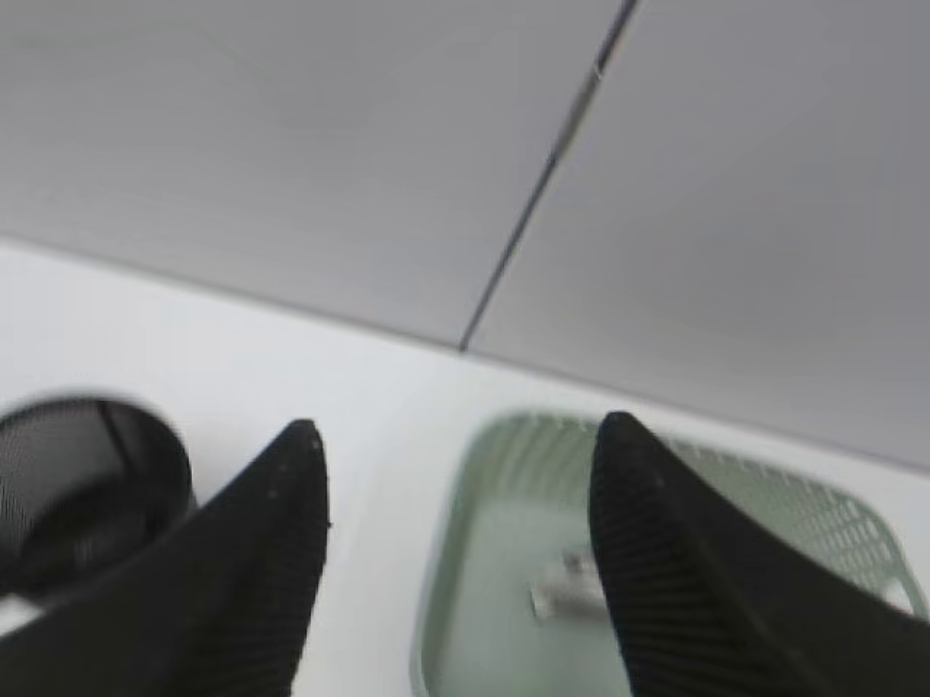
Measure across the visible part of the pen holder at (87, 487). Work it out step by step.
Physical span ≈ 7.2 cm
Opposite edges: (96, 397), (96, 572)
Apparent span = 572 - 397 = 175 px
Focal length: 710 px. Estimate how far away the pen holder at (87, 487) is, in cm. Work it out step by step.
Distance from the camera = focal length * physical span / apparent span = 710 * 7.2 / 175 = 29.2 cm
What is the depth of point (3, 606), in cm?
28.9
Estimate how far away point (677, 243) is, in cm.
35.0
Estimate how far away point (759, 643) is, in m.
0.062
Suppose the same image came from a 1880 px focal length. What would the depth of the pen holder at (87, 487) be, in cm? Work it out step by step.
Distance from the camera = focal length * physical span / apparent span = 1880 * 7.2 / 175 = 77.3 cm
